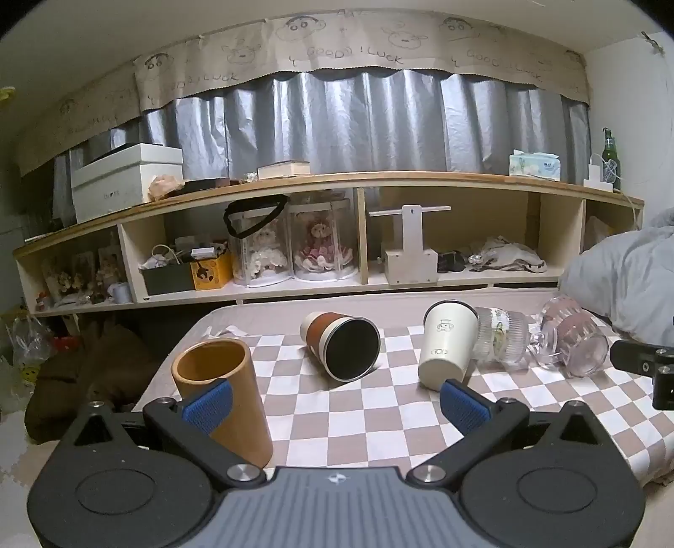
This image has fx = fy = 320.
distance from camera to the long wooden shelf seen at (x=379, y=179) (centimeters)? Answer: 71.0 cm
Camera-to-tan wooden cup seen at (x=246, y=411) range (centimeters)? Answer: 24.9 cm
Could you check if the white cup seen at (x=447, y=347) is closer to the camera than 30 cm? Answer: no
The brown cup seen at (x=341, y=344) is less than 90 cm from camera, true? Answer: yes
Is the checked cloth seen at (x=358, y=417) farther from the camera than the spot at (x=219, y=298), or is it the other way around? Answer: the spot at (x=219, y=298)
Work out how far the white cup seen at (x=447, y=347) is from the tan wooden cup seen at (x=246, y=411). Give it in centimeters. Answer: 23.7 cm
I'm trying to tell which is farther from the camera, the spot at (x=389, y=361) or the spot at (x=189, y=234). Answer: the spot at (x=189, y=234)
